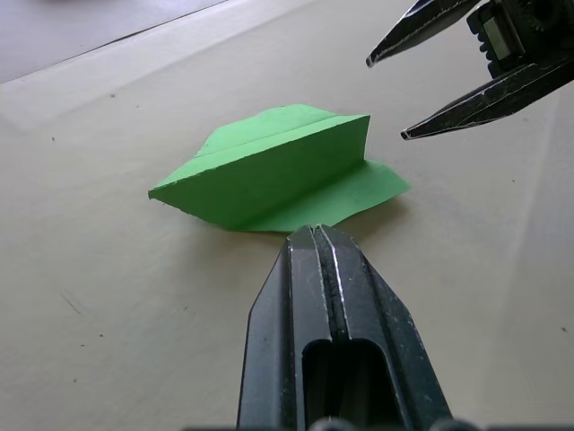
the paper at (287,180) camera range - 19.1 cm
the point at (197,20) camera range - 33.5 cm
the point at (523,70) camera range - 14.3 cm
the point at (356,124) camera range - 21.2 cm
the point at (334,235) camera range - 8.2 cm
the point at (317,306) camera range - 6.3 cm
